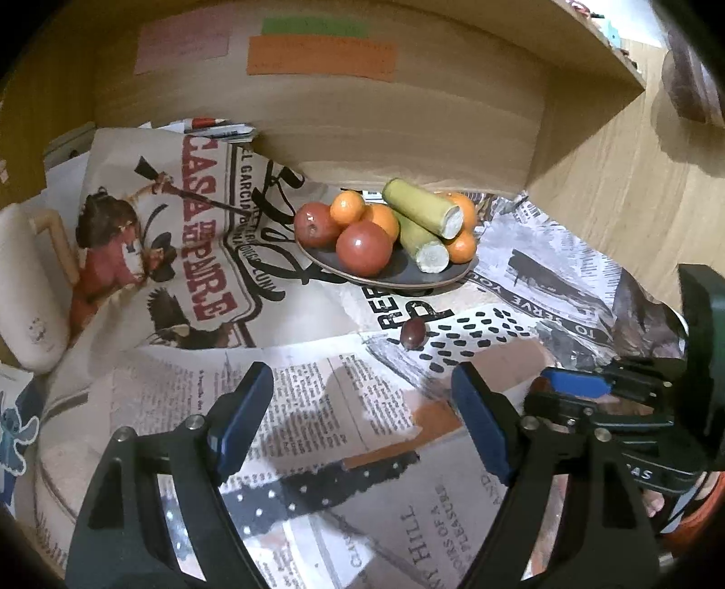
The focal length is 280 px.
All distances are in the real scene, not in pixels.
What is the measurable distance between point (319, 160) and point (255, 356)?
30.4 cm

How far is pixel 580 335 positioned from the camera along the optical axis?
8.62 inches

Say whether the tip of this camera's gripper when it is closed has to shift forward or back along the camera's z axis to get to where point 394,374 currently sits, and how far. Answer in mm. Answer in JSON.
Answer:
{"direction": "forward", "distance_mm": 50}

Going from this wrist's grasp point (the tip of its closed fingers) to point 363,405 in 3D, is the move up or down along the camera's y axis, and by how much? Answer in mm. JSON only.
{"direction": "down", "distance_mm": 33}

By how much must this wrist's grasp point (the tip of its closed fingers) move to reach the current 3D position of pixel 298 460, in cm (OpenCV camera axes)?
(-3.2, 4.9, -1.1)

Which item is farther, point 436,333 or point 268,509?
point 436,333

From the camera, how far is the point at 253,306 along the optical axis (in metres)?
0.22

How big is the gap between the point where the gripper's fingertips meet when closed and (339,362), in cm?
5.9

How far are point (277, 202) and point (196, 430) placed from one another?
0.30 m

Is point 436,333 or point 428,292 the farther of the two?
point 428,292

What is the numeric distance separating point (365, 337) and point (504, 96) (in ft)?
1.52

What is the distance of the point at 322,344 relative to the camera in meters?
0.20

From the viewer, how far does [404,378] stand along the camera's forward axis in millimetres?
178

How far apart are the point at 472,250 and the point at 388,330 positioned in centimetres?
12.7

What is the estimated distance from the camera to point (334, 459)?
0.12 metres

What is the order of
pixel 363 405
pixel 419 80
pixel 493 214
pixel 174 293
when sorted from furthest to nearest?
pixel 493 214
pixel 419 80
pixel 174 293
pixel 363 405

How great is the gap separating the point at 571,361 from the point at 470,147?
375 millimetres

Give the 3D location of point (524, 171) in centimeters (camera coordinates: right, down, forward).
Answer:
(32.2, -24.1, 44.9)

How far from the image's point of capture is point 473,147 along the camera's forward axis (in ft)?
1.33

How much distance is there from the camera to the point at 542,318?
0.802 ft

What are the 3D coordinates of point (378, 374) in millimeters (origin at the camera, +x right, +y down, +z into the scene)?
(10, 54, 180)

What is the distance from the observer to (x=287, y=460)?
11.8 centimetres

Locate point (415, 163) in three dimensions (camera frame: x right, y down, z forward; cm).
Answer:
(8.4, -20.6, 40.7)

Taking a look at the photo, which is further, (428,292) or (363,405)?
(428,292)

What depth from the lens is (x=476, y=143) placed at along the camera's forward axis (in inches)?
15.79

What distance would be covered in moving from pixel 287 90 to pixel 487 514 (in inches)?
18.14

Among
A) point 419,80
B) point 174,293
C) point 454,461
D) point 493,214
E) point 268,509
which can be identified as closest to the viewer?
point 268,509
